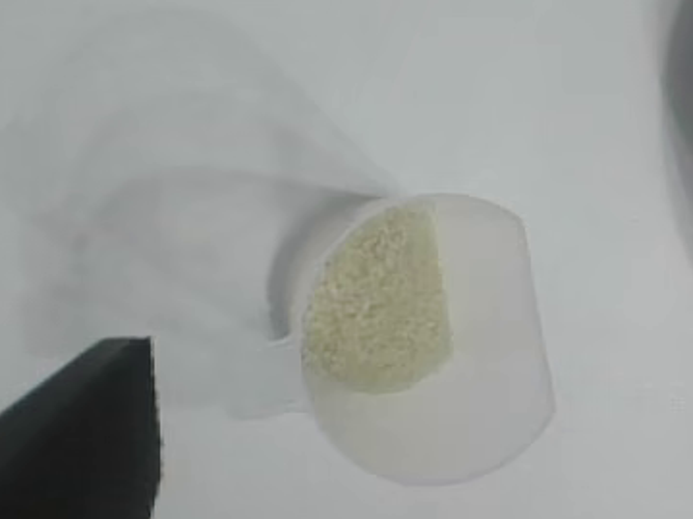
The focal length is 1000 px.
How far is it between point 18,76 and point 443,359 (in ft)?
0.512

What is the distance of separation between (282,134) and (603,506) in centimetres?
17.4

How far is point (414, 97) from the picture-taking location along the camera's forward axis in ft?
1.058

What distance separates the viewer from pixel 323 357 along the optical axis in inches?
12.72

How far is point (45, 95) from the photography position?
30.1cm

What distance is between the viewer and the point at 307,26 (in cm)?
31.3

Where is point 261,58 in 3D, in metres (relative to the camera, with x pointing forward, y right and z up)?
(0.311, -0.026, 0.062)

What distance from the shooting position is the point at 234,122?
1.024ft

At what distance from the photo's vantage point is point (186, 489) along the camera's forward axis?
32.4 centimetres

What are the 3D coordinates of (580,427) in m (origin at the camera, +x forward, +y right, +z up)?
(0.352, 0.082, -0.059)

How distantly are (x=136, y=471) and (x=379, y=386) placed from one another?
8.35 inches

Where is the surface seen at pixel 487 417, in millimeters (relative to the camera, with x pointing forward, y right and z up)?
(274, 38, -43)

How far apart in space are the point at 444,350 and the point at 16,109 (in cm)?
15.0

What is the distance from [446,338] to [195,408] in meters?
0.081

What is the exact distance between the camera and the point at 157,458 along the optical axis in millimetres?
130

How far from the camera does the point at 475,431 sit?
26.7 cm

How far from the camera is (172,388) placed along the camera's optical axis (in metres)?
0.319

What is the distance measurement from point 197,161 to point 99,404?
208mm
